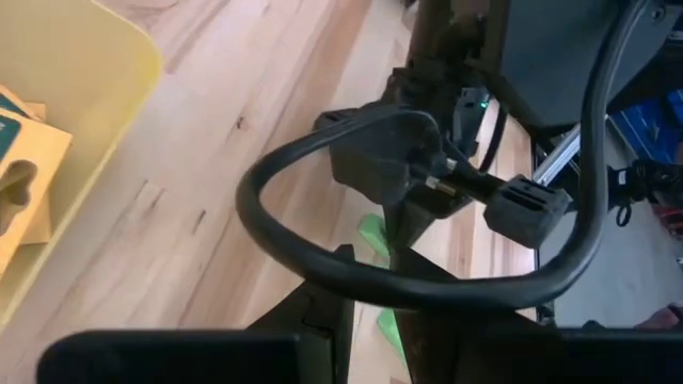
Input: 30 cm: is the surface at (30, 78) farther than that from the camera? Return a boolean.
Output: false
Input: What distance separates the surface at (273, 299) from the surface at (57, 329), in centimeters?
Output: 11
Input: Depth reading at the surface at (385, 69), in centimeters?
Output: 39
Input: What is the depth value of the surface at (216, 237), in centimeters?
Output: 22
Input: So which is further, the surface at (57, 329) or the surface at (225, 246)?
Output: surface at (225, 246)
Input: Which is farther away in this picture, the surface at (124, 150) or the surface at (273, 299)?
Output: surface at (273, 299)
